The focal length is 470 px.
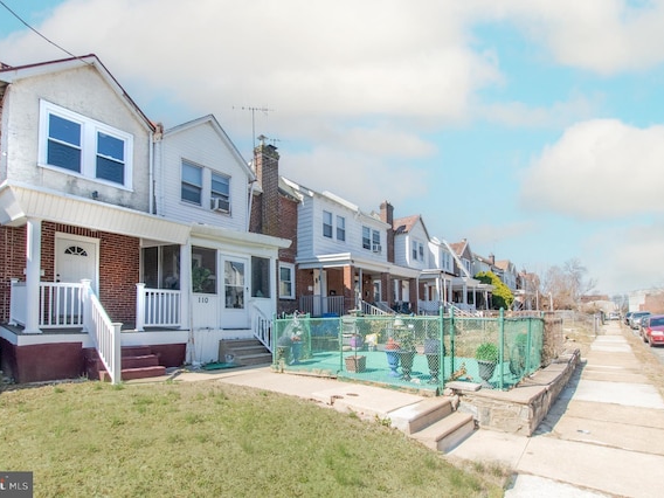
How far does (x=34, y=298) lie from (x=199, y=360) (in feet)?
14.0

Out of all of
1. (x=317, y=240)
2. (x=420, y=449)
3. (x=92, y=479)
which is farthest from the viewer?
(x=317, y=240)

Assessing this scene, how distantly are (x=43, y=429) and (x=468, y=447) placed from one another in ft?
18.4

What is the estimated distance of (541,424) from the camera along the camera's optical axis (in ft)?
27.3

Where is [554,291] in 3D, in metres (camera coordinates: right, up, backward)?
(29.37, -5.63, -61.98)

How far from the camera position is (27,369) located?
27.7ft

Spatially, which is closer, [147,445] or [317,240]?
[147,445]

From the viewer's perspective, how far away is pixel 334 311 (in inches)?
831

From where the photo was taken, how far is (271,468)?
15.4ft

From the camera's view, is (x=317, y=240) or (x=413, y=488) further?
(x=317, y=240)

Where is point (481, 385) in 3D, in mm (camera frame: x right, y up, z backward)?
(2689, -2460, -8465)

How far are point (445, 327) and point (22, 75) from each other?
10503mm

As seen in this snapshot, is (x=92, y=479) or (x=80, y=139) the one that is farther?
(x=80, y=139)

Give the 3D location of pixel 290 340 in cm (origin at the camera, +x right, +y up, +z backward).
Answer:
(-104, -229, -1161)

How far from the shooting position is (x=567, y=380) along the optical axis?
12527 mm

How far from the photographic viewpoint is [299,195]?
21.7 m

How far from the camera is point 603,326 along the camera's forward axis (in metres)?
44.9

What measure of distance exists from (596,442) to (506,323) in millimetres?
2702

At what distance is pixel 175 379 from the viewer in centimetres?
934

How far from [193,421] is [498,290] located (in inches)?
1765

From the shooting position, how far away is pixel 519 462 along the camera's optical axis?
6350mm

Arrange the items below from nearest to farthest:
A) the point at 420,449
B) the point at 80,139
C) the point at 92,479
the point at 92,479, the point at 420,449, the point at 80,139

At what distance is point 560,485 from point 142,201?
11.4 metres
